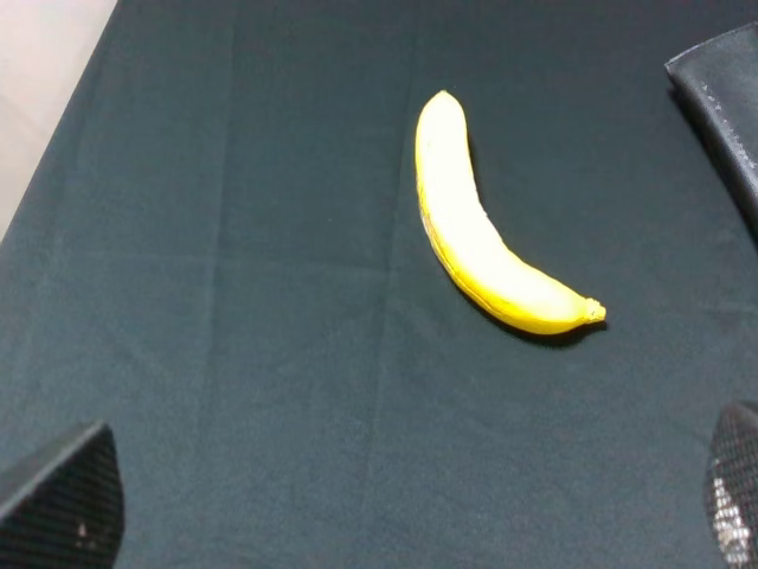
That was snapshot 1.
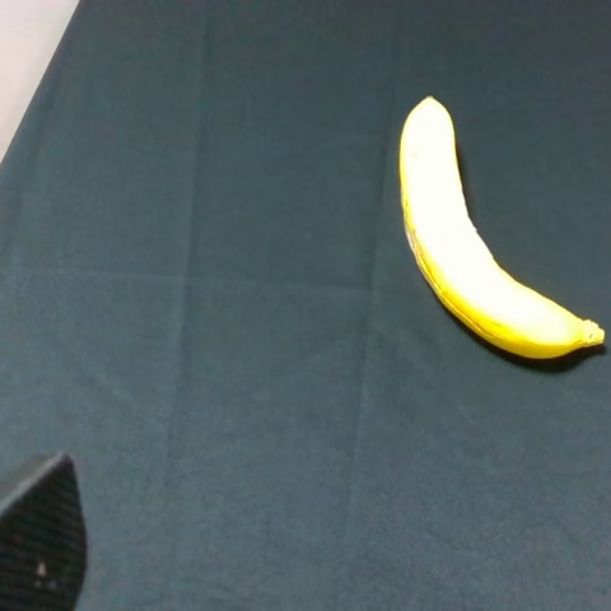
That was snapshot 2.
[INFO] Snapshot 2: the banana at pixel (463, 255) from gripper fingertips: 27.4 centimeters
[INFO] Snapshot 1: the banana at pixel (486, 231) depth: 39.1 centimeters
